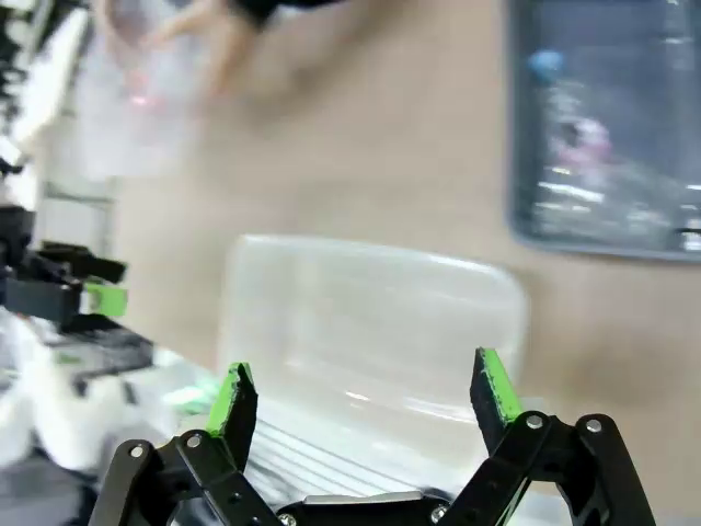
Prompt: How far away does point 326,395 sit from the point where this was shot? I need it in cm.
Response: About 50.6 cm.

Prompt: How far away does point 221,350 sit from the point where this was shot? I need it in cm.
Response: About 61.5 cm.

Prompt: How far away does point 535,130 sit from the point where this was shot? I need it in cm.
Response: About 36.7 cm.

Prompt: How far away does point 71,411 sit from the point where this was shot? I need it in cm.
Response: About 61.6 cm.

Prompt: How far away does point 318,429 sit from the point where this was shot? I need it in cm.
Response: About 51.6 cm.

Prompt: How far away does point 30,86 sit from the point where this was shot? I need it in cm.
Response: About 177.0 cm.

